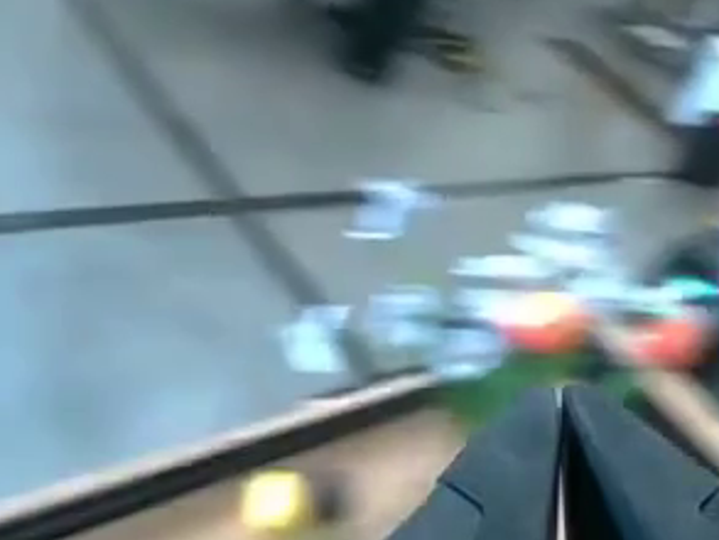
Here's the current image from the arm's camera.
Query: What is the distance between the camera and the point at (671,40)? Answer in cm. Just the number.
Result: 562.8
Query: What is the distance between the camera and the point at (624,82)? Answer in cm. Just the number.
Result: 530.9
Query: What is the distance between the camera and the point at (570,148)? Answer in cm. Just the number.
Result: 407.6
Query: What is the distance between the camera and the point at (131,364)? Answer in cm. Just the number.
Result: 190.6
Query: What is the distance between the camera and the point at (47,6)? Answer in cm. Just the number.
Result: 310.9
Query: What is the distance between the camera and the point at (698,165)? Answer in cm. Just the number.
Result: 432.8
